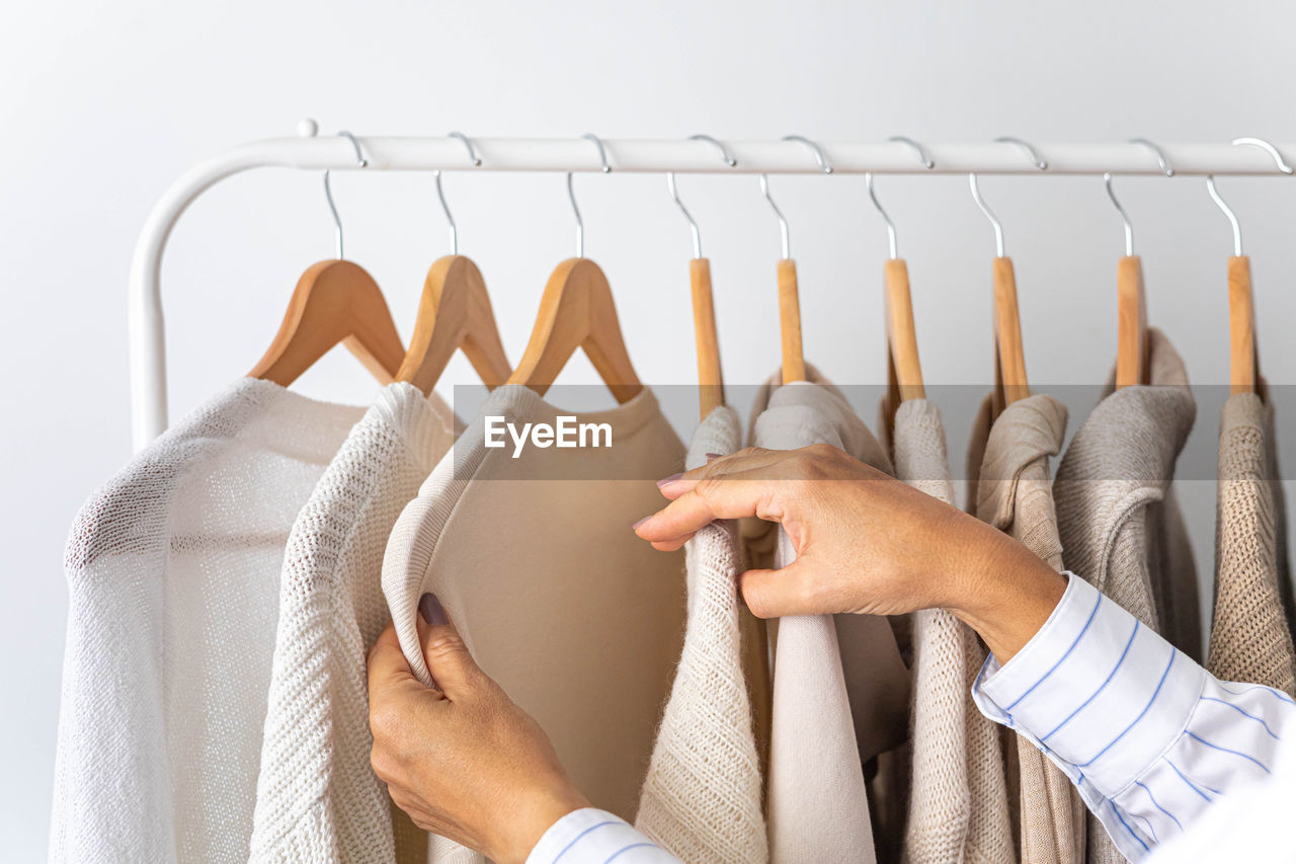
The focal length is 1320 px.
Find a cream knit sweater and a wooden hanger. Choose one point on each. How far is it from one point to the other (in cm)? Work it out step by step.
Cream knit sweater: pixel (181, 628), depth ≈ 69.0 cm
Wooden hanger: pixel (578, 320), depth ≈ 83.4 cm
Offset in the image plane ≈ 26.4 cm
Depth offset = 83.4 - 69.0 = 14.4 cm
Distance = √(offset in the image plane² + depth offset²) = √(26.4² + 14.4²) = 30.1 cm
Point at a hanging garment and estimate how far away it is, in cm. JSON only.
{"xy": [1132, 512], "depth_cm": 72.2}
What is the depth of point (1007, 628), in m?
0.659
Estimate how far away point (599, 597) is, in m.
0.787
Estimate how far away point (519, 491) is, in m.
0.725
